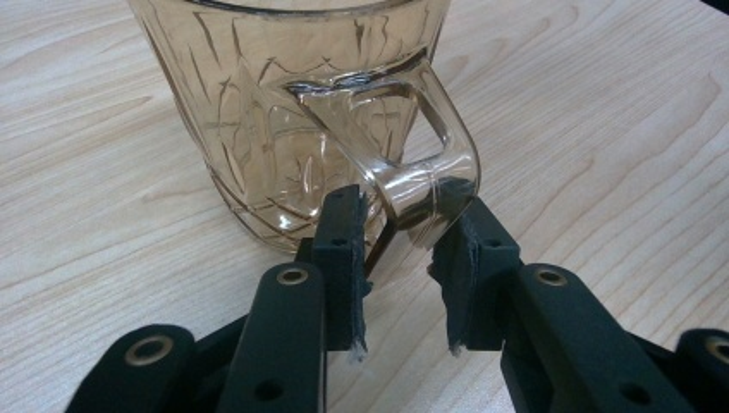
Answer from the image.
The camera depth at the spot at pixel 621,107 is 21.5 centimetres.
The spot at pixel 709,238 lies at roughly 17.1 centimetres from the camera.
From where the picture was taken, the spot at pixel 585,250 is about 16.1 centimetres away.
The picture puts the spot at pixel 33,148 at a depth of 16.3 centimetres.
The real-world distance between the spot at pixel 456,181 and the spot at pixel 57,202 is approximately 16.6 centimetres.
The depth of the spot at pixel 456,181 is 6.1 centimetres.
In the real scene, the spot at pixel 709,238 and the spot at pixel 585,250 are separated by 6.4 centimetres, point to point.
